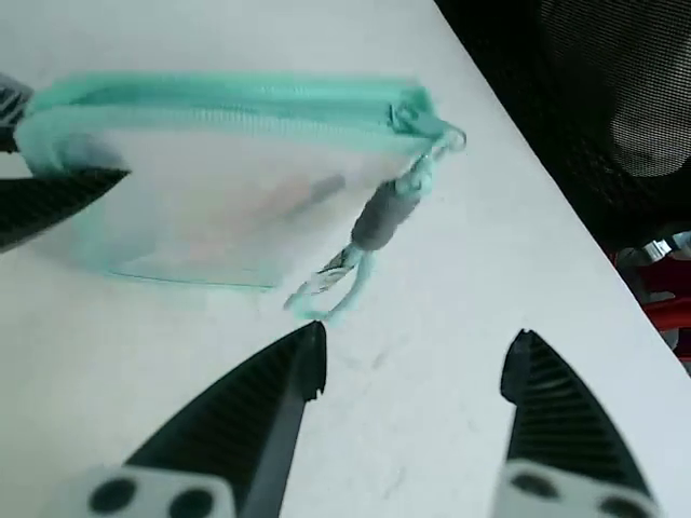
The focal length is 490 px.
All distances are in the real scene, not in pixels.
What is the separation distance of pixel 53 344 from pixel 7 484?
79mm

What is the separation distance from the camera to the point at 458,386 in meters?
0.402

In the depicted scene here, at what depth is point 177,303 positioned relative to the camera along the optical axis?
333 millimetres

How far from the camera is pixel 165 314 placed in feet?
1.074

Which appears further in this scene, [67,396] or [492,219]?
[492,219]

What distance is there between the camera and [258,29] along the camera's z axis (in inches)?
16.74

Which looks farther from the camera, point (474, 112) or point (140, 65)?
point (474, 112)

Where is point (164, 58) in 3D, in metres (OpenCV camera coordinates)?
(-0.149, -0.156, 0.380)

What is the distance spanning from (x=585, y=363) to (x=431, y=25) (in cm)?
38.0

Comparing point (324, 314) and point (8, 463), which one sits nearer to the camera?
point (8, 463)

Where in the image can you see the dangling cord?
(373, 221)

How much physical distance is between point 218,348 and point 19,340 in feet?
0.379

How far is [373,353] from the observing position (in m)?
0.379

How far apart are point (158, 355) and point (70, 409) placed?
0.184ft

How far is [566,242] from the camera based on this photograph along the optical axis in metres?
0.508

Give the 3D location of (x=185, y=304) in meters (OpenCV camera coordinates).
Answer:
(-0.118, 0.031, 0.335)

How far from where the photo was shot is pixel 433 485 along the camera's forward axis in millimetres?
368

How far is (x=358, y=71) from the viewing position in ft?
1.507

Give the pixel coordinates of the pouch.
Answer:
[217, 206]
